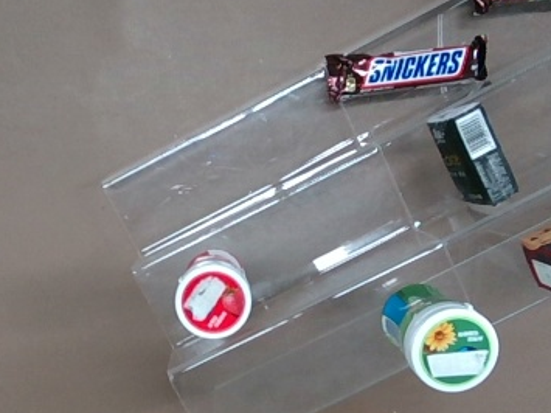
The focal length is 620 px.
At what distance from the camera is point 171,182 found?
1.843 ft

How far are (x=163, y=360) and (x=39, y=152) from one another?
229 mm

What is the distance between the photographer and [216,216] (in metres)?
0.565

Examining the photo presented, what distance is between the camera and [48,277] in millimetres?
566

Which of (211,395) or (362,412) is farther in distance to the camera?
(362,412)

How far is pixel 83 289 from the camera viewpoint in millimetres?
569

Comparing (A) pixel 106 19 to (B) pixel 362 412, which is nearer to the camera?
(A) pixel 106 19

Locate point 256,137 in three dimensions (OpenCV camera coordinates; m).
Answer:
(-0.017, -0.062, 0.562)

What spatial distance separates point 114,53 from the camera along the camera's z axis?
55.3cm

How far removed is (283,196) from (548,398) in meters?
0.324

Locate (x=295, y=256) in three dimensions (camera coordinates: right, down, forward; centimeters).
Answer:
(1.8, 4.8, 58.0)

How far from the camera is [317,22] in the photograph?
56.2 centimetres

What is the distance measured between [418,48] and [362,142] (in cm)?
9.2

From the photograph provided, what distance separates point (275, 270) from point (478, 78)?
239mm

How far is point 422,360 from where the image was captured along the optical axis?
1.158 feet

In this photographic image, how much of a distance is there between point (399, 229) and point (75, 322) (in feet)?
1.047

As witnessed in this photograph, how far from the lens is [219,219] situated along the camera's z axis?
0.565 meters

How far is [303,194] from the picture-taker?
1.874ft

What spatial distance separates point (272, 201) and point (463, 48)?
20.2cm

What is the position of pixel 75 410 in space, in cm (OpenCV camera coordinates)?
(-19.7, 20.1, 58.2)
